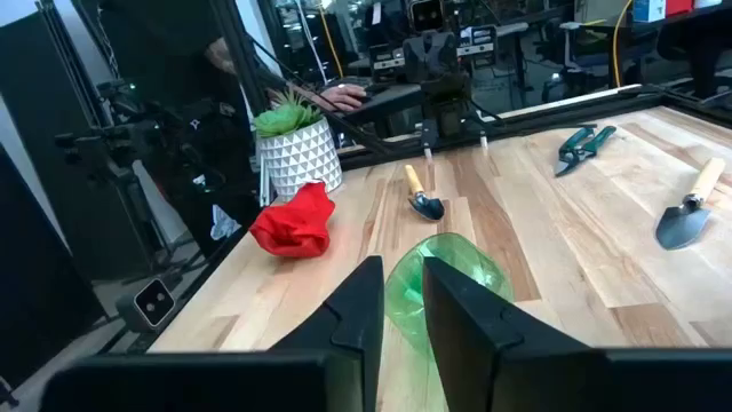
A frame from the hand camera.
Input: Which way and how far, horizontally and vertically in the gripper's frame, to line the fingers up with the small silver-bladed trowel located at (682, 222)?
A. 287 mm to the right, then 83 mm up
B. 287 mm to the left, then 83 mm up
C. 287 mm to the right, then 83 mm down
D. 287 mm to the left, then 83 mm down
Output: C
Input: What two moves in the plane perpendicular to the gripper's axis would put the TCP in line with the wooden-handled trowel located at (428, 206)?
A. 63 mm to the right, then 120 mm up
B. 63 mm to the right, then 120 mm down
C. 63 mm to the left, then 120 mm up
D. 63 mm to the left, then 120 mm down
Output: B
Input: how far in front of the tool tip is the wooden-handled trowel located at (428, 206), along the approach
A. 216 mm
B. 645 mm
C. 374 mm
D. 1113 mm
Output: C
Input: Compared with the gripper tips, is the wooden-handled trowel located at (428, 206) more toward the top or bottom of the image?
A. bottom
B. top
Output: B
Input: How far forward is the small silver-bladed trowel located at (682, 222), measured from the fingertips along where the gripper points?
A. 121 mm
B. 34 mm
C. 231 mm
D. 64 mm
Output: C
